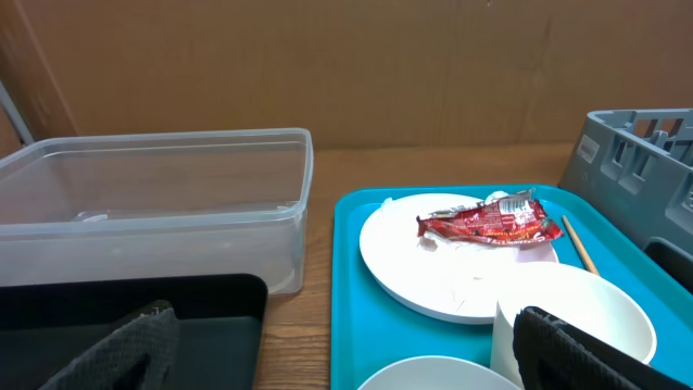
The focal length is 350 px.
### In this picture, how far from the camera is the wrapper seen at (483, 221)? Reply in plain English.
Seen from the camera, the wrapper seen at (483, 221) lies at a depth of 13.6 inches.

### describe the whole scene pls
A blue tray on a wooden tabletop holds white dishes, a crumpled red wrapper and a thin wooden stick. To its left are a clear plastic container and a black bin, and a grey plastic basket sits at the right. A plain brown panel stands behind everything, and two dark gripper fingers show at the bottom.

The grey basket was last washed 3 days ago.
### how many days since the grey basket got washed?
3 days

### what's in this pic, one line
A wooden table with a clear plastic container, a black bin, a grey basket and a blue tray of white dishes, with gripper fingers at the bottom edge.

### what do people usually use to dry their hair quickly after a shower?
a hair dryer

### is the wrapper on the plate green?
no, it's red

### How far into the scene is the tub seen at (151, 205), counting from the camera? Reply in plain English.
The estimated depth of the tub seen at (151, 205) from the camera is 17.3 inches.

